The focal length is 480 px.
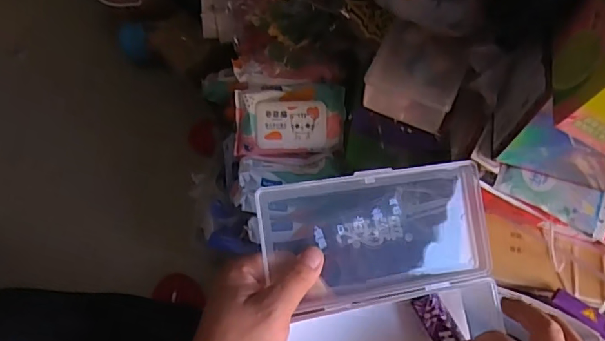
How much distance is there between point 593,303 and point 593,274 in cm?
2.9

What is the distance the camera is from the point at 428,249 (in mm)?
549

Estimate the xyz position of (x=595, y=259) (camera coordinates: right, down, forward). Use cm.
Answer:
(30.1, 9.1, 49.3)

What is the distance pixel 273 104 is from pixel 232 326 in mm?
389

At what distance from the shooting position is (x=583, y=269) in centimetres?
48.6

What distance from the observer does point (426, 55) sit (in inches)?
20.07

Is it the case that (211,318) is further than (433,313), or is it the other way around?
(433,313)

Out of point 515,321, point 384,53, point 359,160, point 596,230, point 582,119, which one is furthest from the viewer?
point 359,160

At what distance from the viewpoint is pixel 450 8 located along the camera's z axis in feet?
1.38

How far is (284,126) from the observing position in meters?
0.64

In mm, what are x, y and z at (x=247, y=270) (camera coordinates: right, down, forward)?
(-38, 70, 334)

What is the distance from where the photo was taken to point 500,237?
1.644 ft

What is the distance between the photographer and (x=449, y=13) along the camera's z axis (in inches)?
16.72

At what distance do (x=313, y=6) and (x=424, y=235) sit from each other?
1.027ft

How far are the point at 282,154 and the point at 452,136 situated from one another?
0.24m

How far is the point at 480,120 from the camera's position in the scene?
0.49m

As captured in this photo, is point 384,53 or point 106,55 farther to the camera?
point 106,55

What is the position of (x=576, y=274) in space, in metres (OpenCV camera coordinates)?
(0.276, 0.105, 0.483)

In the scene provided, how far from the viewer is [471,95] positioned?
0.50 metres

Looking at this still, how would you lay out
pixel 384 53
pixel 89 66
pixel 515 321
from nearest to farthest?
pixel 515 321 < pixel 384 53 < pixel 89 66

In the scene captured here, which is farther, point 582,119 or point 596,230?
point 596,230

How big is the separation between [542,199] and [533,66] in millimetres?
125

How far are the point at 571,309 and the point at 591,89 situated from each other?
24.4cm
